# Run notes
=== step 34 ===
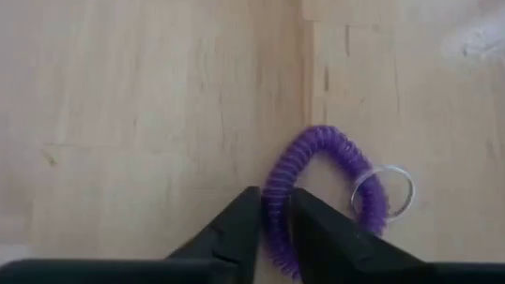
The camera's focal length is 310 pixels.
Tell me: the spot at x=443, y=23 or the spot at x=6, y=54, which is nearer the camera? the spot at x=6, y=54
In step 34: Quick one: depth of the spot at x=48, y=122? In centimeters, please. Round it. 10 centimeters
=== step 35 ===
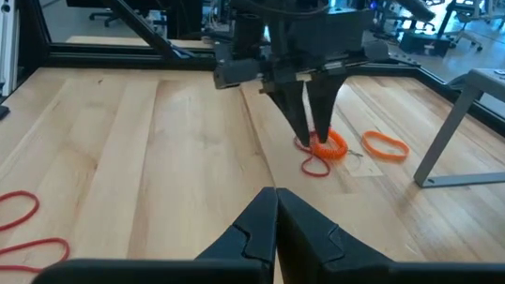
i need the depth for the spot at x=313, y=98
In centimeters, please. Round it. 33 centimeters
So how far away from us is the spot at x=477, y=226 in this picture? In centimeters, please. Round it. 30 centimeters
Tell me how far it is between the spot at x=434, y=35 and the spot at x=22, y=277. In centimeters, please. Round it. 478 centimeters
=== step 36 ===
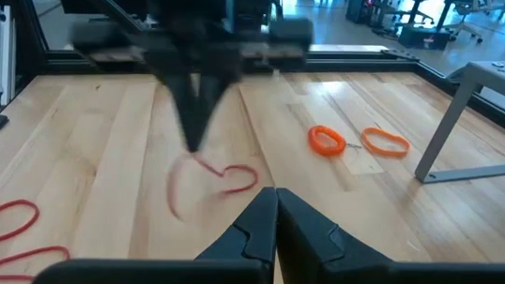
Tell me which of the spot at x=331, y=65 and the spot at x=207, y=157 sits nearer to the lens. the spot at x=207, y=157
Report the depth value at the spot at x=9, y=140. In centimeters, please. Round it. 36 centimeters
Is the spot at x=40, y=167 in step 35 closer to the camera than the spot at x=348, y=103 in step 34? no
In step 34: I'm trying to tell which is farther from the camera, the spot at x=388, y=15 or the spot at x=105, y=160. the spot at x=388, y=15
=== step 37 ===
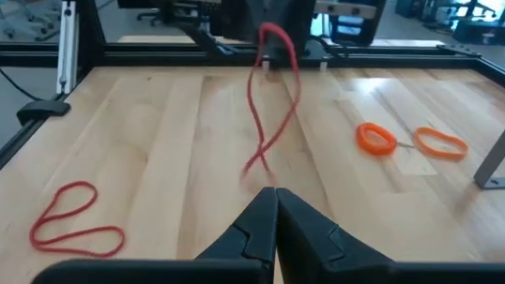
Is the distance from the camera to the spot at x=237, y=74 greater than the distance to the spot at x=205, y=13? yes
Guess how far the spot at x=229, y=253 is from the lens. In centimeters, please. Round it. 6 centimeters
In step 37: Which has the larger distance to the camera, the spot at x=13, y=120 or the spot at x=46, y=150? the spot at x=13, y=120
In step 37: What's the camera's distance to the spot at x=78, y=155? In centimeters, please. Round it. 34 centimeters
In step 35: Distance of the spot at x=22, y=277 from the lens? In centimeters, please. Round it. 21 centimeters
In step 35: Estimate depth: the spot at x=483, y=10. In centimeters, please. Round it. 428 centimeters
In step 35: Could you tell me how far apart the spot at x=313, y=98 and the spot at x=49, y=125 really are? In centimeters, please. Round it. 32 centimeters
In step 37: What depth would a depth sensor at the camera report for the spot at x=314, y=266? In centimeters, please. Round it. 6 centimeters
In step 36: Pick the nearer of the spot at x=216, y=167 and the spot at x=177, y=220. the spot at x=177, y=220
